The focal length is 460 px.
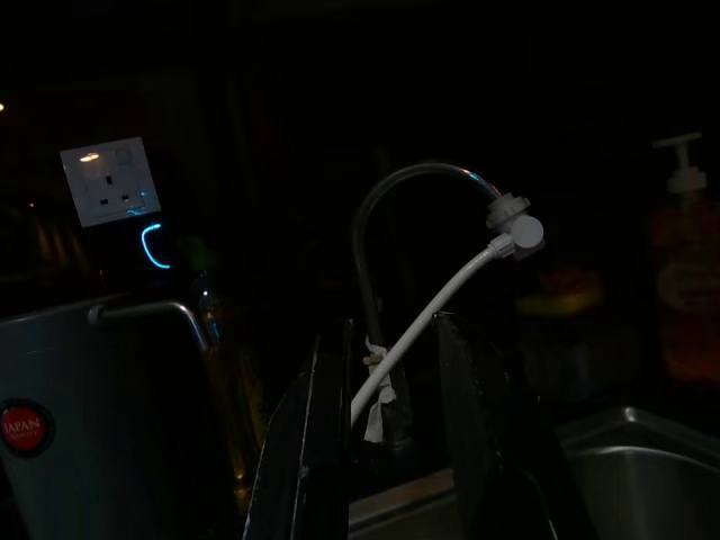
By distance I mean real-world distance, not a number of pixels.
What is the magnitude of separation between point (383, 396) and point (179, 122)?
370 millimetres

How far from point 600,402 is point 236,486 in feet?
1.38

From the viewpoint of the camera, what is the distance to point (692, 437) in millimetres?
450

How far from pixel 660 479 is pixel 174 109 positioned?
24.73 inches

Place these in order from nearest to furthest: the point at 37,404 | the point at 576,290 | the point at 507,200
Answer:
1. the point at 37,404
2. the point at 507,200
3. the point at 576,290

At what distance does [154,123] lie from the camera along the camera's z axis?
1.621 feet

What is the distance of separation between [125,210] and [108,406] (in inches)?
8.51

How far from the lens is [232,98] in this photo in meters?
0.51

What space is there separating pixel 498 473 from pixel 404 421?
422mm

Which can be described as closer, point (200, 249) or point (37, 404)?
point (37, 404)

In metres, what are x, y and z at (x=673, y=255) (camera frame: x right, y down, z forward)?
(0.343, -0.004, 0.504)

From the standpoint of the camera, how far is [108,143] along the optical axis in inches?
19.03

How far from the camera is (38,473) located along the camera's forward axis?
0.35 metres

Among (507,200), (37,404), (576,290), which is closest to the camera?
(37,404)

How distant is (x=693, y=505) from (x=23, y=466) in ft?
1.90

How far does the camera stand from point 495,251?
0.42 m

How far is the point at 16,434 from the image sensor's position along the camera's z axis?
1.140 feet

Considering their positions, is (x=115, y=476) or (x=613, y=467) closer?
(x=115, y=476)

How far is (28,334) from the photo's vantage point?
0.35m

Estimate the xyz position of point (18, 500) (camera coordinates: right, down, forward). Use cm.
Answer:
(-27.8, 19.3, 36.5)

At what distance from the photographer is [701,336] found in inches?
19.61

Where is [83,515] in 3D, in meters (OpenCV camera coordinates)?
(-0.224, 0.205, 0.362)

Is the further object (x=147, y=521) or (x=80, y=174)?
(x=80, y=174)
